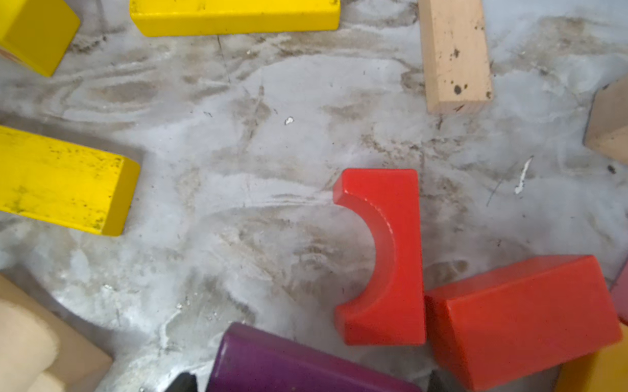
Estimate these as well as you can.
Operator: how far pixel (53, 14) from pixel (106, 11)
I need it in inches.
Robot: 0.9 inches
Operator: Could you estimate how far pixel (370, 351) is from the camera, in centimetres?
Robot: 14.2 centimetres
